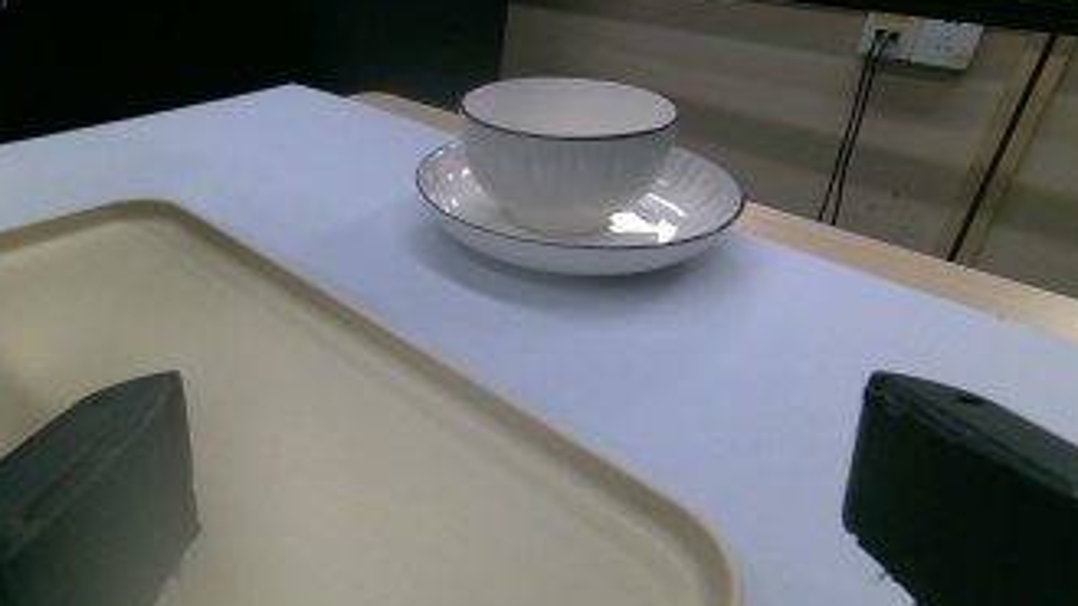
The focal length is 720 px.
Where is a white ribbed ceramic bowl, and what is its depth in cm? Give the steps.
Position in the image: (548, 165)
Opposite edges: (470, 157), (663, 157)
Size in pixels = 663 - 470 = 193 px
Real size ≈ 9.5 cm
Distance = focal length × real size / size in pixels = 720 × 9.5 / 193 = 35.4 cm
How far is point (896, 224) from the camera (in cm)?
136.7
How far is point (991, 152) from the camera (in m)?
1.23
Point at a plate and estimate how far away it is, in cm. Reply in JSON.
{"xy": [683, 214], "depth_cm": 39.4}
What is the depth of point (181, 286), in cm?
34.4
